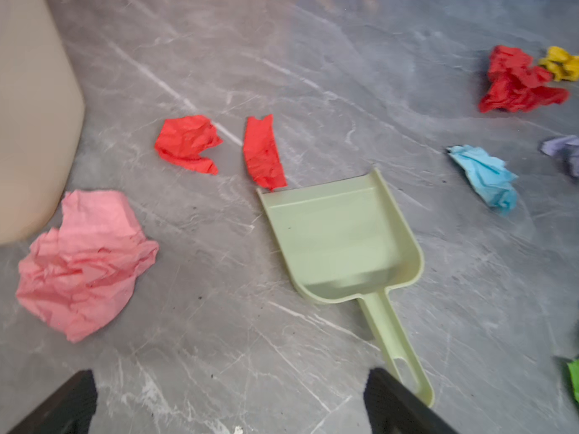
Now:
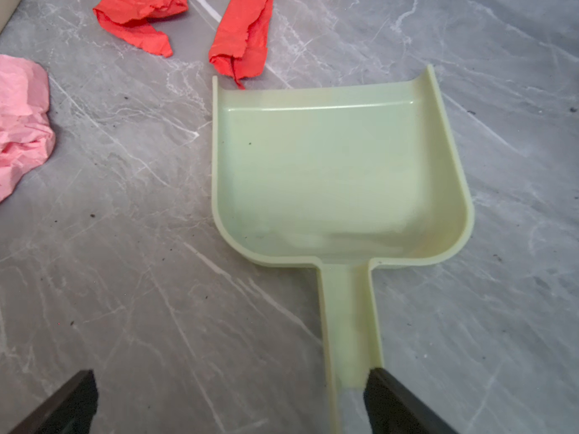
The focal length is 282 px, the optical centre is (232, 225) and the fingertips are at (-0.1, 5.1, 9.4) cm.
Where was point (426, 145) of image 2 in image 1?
[385, 213]
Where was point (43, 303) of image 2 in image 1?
[186, 368]
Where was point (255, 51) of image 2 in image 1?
[274, 166]
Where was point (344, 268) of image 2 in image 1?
[373, 295]
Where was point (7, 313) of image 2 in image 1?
[161, 384]
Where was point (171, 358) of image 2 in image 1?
[285, 378]
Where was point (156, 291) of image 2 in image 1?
[261, 338]
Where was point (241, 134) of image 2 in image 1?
[283, 222]
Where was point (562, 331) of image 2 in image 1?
[469, 301]
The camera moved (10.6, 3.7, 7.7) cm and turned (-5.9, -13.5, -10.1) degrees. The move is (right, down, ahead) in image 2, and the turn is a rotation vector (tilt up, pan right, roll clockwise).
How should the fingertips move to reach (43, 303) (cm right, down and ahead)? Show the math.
Same point in image 1: (186, 368)
Lens distortion: small
With the camera's turn undone = (186, 368) rotated by (5.9, 13.5, 10.1) degrees = (233, 327)
Shift in x = 233 - 43 = 190 px
Pixels from centre = 233 - 232 = 1 px
Depth = (focal length · move right - pixels from centre · move ahead) / shift = (282 · 10.6 - 1 · 7.7) / 190 = (2989.2 - 7.7) / 190 = 2981.5 / 190 = 15.7 cm
Right of the camera ≈ -10.5 cm
Down from the camera ≈ 4.1 cm
Offset = (right, down, depth) - fingertips = (-10.5, 4.1, 15.7) - (-0.1, 5.1, 9.4) = (-10.4, -1.0, 6.3) cm
Is that point where the fingertips would close? no
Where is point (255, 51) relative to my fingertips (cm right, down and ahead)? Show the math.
Same point in image 1: (274, 166)
Lens distortion: small
With the camera's turn undone = (274, 166) rotated by (5.9, 13.5, 10.1) degrees = (361, 145)
Shift in x = 361 - 255 = 106 px
Pixels from centre = 361 - 232 = 129 px
Depth = (focal length · move right - pixels from centre · move ahead) / shift = (282 · 10.6 - 129 · 7.7) / 106 = (2989.2 - 993.3) / 106 = 1995.9 / 106 = 18.8 cm
Right of the camera ≈ 1.5 cm
Down from the camera ≈ -10.8 cm
Offset = (right, down, depth) - fingertips = (1.5, -10.8, 18.8) - (-0.1, 5.1, 9.4) = (1.6, -15.9, 9.4) cm
Is that point where the fingertips would close? no
